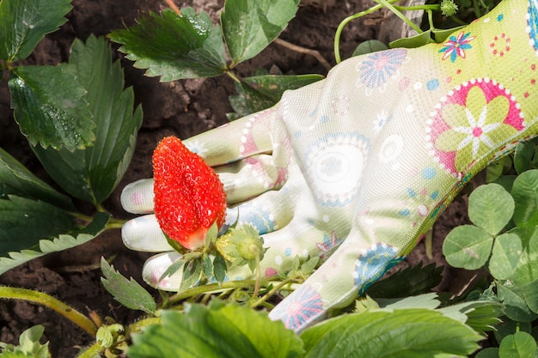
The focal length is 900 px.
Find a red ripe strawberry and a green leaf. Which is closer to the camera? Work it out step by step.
Red ripe strawberry: pixel (186, 193), depth ≈ 47.1 cm
Green leaf: pixel (109, 128), depth ≈ 55.6 cm
Compare the depths: 47.1 < 55.6
Closer to the camera: red ripe strawberry
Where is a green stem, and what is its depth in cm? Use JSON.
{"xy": [211, 288], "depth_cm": 48.5}
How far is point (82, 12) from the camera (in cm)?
57.0
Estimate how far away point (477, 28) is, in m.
0.454
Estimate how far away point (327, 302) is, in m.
0.453
